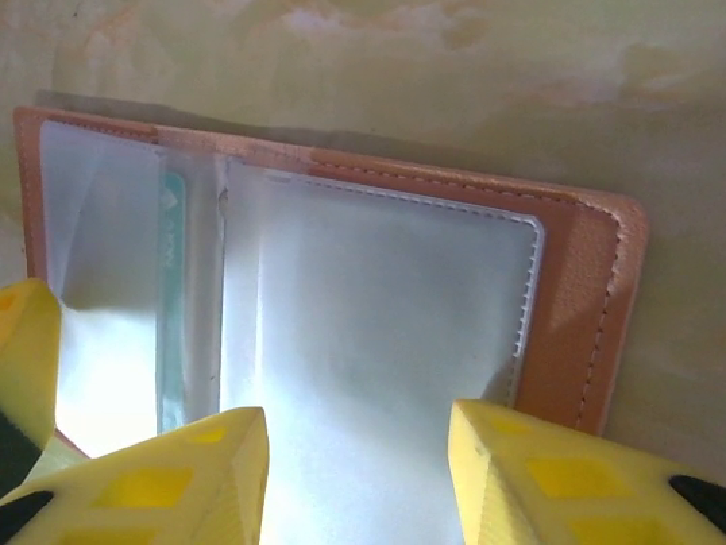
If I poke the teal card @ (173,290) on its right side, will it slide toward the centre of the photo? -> no
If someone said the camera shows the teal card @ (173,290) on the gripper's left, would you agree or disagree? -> agree
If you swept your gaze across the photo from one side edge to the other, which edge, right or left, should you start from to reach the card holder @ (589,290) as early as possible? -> right
